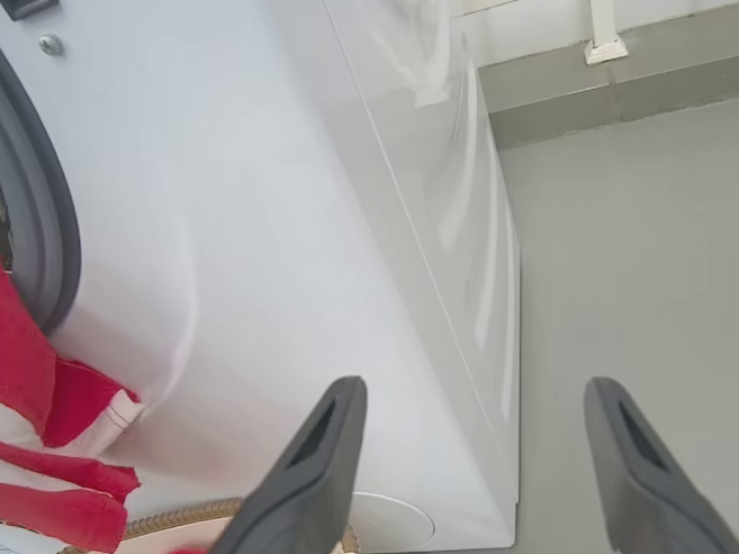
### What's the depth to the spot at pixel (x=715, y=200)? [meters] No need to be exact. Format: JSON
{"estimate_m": 0.71}

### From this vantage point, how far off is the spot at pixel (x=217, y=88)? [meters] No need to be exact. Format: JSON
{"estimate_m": 0.23}

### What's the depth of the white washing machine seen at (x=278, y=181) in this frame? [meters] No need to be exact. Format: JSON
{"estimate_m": 0.25}

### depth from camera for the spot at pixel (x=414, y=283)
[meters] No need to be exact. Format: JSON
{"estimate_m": 0.29}

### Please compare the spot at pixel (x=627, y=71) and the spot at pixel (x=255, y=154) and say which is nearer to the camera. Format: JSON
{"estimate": "spot at pixel (x=255, y=154)"}

